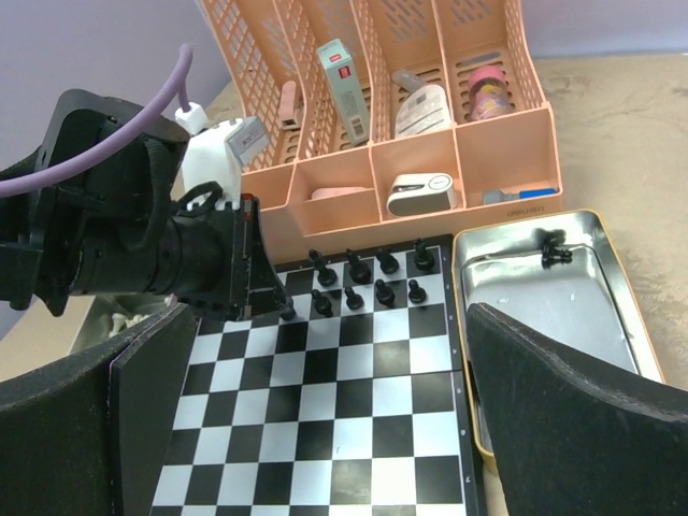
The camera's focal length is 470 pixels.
Which one is more in the foreground, the metal tray at (572, 307) or the surface at (188, 227)? That would be the surface at (188, 227).
Looking at this photo, what's the depth of the surface at (456, 160)? Answer in cm. Roughly 44.9 cm.
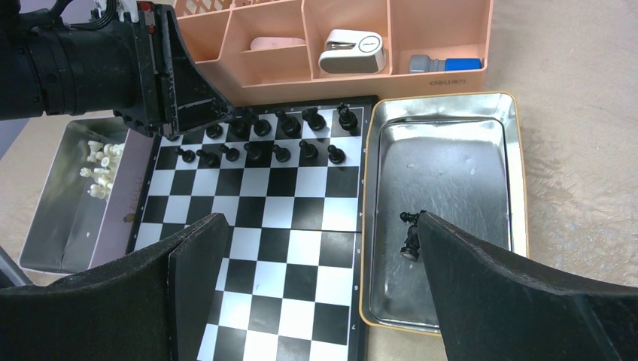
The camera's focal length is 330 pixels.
Which one is more in the foreground, the tray at (451, 165) or the surface at (202, 145)? That would be the tray at (451, 165).
Looking at this photo, what's the depth of the surface at (386, 300)? Answer in cm. Roughly 28.3 cm.
